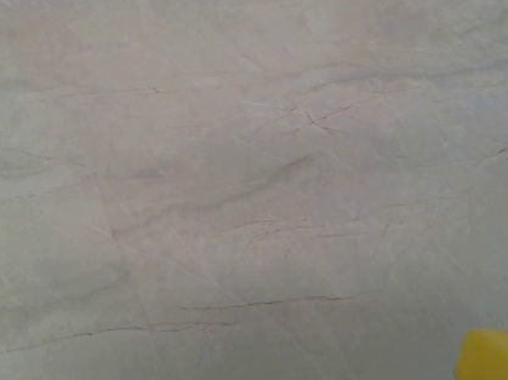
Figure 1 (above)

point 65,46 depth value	29.2 cm.
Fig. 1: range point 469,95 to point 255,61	11.2 cm.
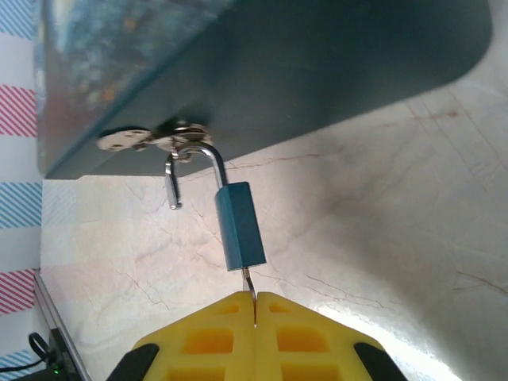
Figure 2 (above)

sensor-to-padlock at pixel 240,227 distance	9.3 cm.
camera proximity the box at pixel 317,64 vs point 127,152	The box at pixel 317,64.
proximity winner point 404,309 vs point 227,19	Point 227,19.
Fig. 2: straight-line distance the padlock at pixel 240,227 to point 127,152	5.7 cm.
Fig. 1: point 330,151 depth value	22.4 cm.
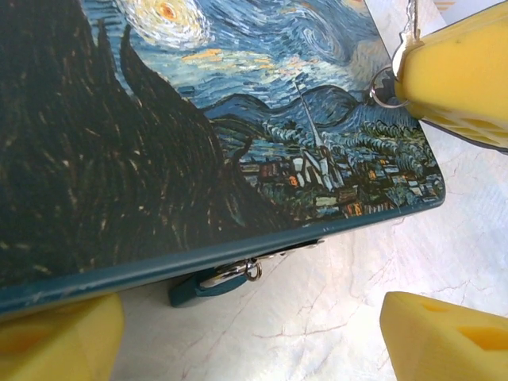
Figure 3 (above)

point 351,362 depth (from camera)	16.3 cm.
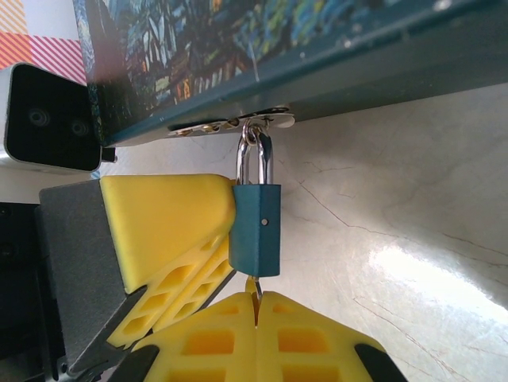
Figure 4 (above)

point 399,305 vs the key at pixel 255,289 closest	The key at pixel 255,289.
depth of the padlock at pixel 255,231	8.2 cm.
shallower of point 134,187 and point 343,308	Point 134,187.
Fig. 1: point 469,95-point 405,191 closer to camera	Point 405,191.
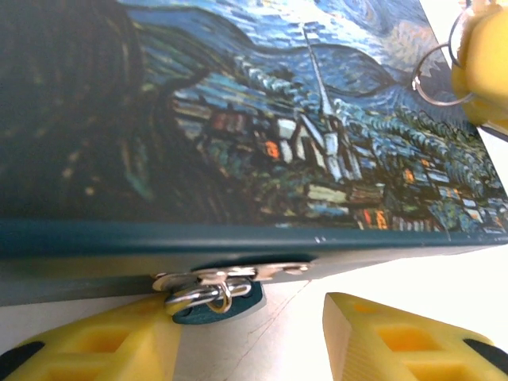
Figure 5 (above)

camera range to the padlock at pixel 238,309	8.6 cm.
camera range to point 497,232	8.2 cm.
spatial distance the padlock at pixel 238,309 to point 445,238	5.4 cm.
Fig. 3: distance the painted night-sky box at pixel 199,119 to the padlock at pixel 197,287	7.6 cm.
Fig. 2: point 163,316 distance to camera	21.6 cm.
